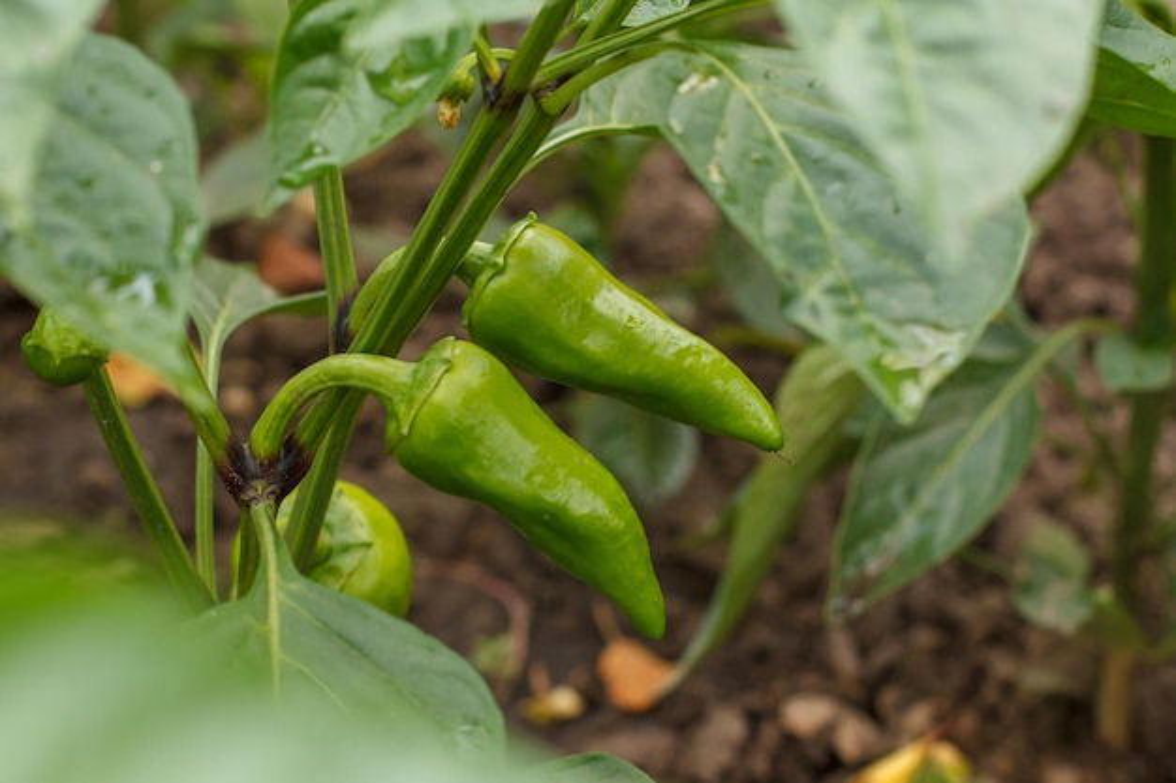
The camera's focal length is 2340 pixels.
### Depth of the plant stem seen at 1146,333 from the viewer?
The z-distance from the camera to the plant stem seen at 1146,333 is 81.8 centimeters.

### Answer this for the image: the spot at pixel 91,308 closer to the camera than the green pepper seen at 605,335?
yes

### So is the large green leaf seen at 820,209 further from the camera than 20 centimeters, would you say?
yes

